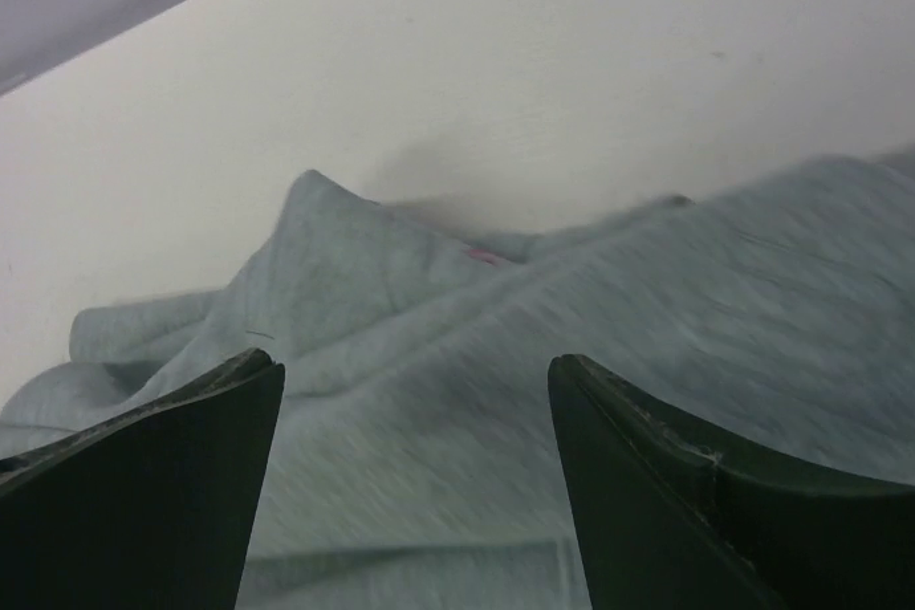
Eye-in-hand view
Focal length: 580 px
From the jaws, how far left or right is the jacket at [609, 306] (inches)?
right: 3.1 inches
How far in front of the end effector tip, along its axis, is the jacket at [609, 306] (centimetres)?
approx. 6.4 centimetres
